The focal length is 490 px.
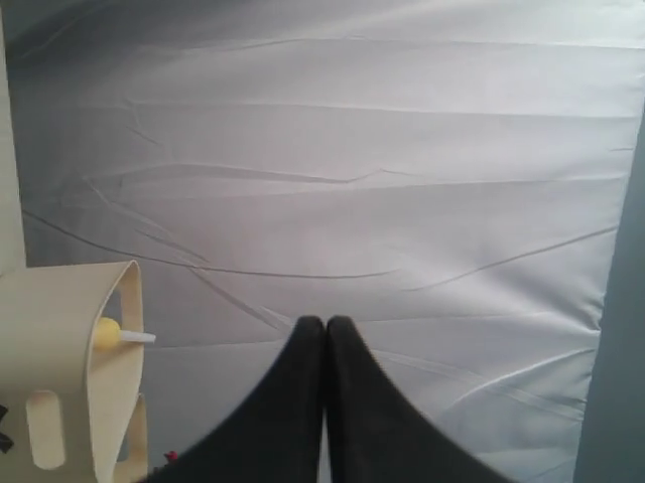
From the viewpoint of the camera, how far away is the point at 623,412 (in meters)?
0.991

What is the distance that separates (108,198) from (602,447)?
3.422 feet

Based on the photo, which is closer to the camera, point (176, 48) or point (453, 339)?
point (176, 48)

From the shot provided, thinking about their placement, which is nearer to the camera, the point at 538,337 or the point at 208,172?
the point at 208,172

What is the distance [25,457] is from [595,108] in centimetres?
93.9

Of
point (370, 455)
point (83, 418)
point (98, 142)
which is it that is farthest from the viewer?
point (98, 142)

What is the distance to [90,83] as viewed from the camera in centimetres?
77.7

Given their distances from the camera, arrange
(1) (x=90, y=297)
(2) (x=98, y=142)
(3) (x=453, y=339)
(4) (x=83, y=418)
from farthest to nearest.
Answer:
1. (3) (x=453, y=339)
2. (2) (x=98, y=142)
3. (1) (x=90, y=297)
4. (4) (x=83, y=418)

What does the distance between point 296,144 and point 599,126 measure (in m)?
0.529

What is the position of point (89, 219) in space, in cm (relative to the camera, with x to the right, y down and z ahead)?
(-36.8, 0.2, 79.3)

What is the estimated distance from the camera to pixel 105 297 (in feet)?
1.650

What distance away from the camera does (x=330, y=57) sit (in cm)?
79.1

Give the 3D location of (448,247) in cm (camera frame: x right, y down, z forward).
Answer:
(22.5, 5.0, 87.7)

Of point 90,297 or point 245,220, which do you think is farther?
point 245,220

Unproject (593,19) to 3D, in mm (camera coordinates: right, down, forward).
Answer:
(453, -333, 836)

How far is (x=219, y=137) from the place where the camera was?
31.27 inches

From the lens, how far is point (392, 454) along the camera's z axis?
2.54 inches

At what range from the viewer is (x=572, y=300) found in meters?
0.932

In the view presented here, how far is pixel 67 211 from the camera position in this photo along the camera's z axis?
78.8cm

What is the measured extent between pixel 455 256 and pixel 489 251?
0.064 meters

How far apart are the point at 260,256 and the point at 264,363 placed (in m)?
0.197

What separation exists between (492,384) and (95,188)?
2.560 feet

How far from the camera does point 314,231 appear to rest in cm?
83.6
